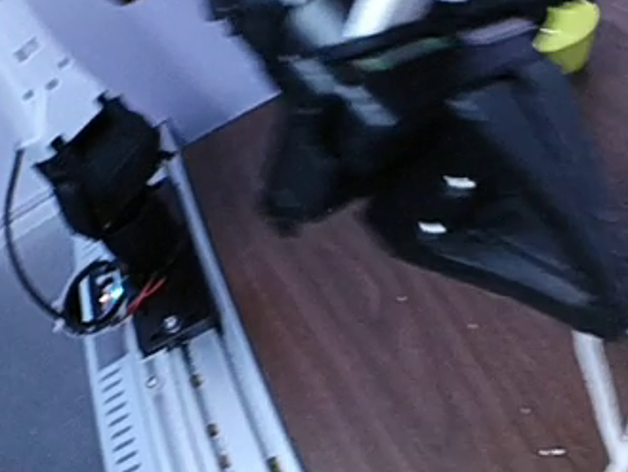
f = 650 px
Q1. Find out if the spot at (508,406) is farther than 60 cm from the camera
Reply YES or NO.
A1. NO.

Q2. Which object, the spot at (361,10) or the spot at (199,214), has more distance to the camera?
A2. The spot at (199,214), it's more distant.

Q3. Let me know the depth of the spot at (489,346).
A3. Somewhere near 38.1 cm.

Q4. Depth-wise, the spot at (522,102) or the spot at (485,407): which comes first?
A4. Going with the spot at (522,102).

Q5. For this image, determine the depth of the spot at (352,325).
A5. The depth is 43.3 cm.

Q6. Checking: how far is the spot at (361,10) from the spot at (199,214)?
A6. About 43.2 cm.

